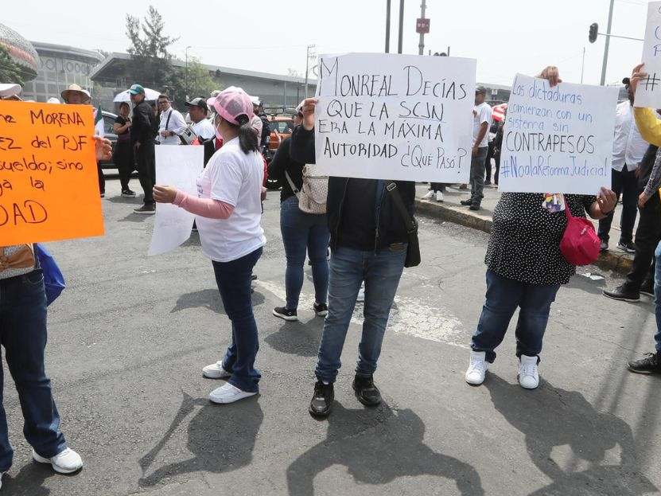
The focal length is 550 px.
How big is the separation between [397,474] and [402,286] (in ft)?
9.80

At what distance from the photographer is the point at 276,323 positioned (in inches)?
180

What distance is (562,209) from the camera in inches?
131

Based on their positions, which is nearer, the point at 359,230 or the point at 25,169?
the point at 25,169

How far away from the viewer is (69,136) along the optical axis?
8.07 feet

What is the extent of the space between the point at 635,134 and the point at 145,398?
5.42 meters

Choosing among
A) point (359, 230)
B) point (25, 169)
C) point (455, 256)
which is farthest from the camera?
point (455, 256)

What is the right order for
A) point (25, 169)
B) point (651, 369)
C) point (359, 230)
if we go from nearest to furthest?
point (25, 169)
point (359, 230)
point (651, 369)

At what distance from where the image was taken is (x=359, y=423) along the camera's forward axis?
3.13m

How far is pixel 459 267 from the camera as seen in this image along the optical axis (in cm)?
625

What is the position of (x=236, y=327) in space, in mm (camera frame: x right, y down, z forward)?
(-544, 465, 3263)

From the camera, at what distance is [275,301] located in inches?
202

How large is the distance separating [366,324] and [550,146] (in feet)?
4.89

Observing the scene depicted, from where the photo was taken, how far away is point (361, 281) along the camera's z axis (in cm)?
320

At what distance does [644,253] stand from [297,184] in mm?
3448

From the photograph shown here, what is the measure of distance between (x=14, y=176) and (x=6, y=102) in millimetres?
299

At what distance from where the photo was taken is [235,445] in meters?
2.91

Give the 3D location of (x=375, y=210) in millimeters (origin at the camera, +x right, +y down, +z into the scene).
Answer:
(250, -207, 3019)

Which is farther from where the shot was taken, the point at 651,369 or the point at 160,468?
the point at 651,369

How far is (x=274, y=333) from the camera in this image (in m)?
4.37

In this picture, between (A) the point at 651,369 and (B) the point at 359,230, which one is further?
(A) the point at 651,369

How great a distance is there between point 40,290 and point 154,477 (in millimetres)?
1014

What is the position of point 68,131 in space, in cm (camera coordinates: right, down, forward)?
(-114, -51, 245)
